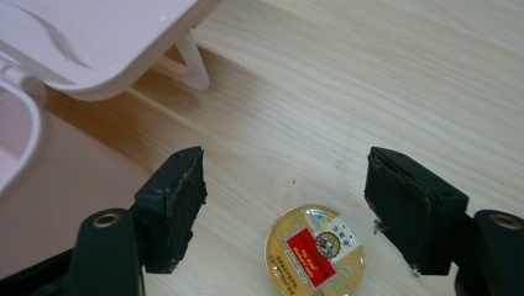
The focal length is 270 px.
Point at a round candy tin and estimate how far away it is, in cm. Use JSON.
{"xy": [313, 243], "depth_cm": 19.0}
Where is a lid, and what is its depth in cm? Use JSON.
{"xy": [85, 45], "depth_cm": 16.9}
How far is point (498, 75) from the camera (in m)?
0.249
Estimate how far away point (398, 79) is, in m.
0.254
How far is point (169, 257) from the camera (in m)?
0.070
